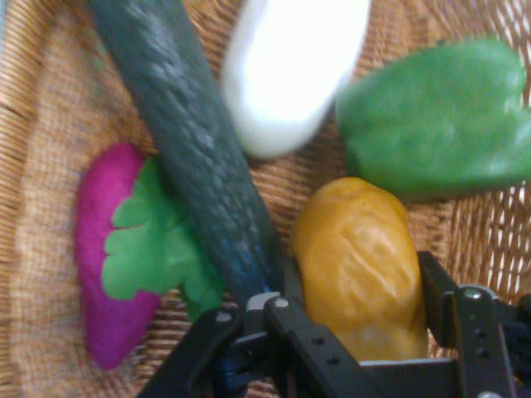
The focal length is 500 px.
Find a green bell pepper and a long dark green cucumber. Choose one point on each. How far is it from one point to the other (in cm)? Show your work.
Green bell pepper: at (435, 124), depth ≈ 19.4 cm
Long dark green cucumber: at (194, 157), depth ≈ 19.8 cm
Offset in the image plane ≈ 9.4 cm
Depth offset = 19.8 - 19.4 = 0.4 cm
Distance = sqrt(offset in the image plane^2 + depth offset^2) = sqrt(9.4^2 + 0.4^2) = 9.4 cm
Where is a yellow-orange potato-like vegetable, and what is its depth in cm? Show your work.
Location: (359, 264)
Edges: (303, 286), (417, 260)
Size in the image = sqrt((417 - 303)^2 + (286 - 260)^2) = 117 px
True size ≈ 3.8 cm
Depth = focal length * true size / size in the image = 500 * 3.8 / 117 = 16.2 cm
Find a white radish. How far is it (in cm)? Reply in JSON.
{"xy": [286, 66], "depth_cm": 22.3}
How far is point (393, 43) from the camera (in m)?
0.275
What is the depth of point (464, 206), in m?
0.264
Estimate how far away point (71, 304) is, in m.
0.260
